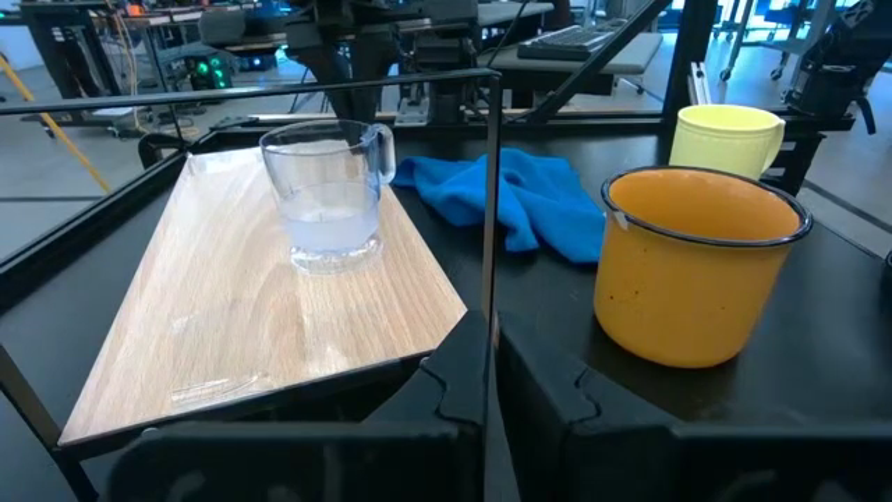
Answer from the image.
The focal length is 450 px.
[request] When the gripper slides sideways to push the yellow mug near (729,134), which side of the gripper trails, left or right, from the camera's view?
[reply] left
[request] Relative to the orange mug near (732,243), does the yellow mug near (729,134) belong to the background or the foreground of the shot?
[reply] the background
